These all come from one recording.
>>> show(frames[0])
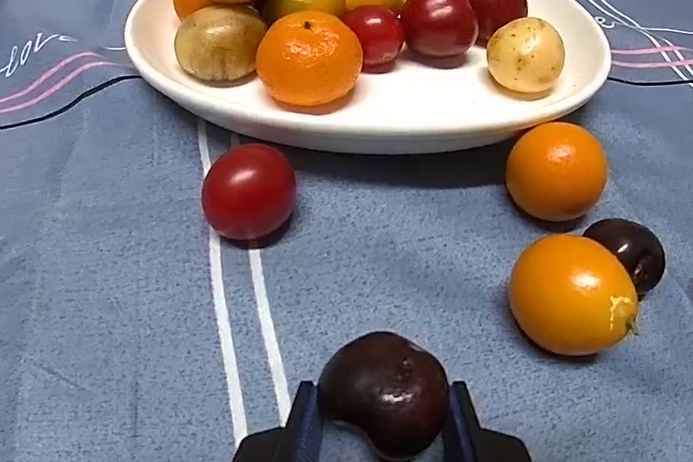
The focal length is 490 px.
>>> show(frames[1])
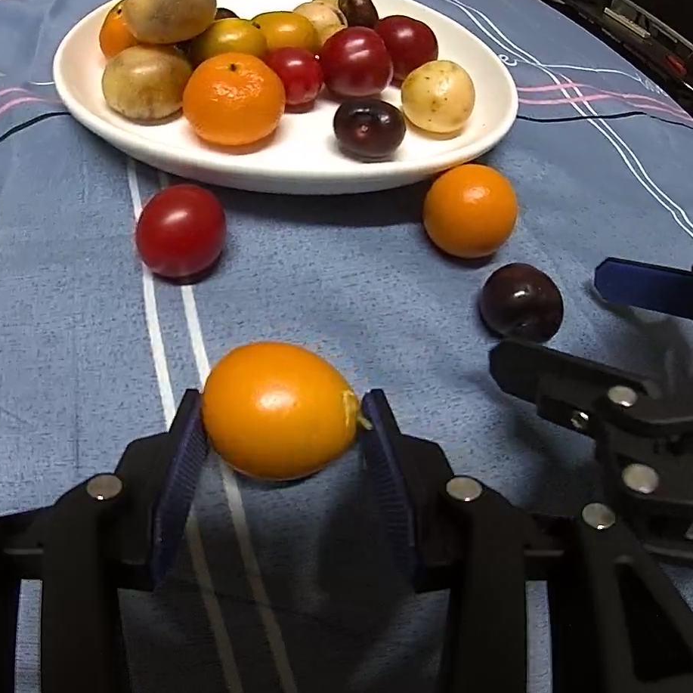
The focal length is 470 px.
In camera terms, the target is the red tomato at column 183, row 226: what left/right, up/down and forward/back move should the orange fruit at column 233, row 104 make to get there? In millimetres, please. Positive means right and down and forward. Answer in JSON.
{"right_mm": -12, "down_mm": 56, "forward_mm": -34}
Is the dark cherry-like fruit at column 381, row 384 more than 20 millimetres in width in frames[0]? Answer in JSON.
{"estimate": true}
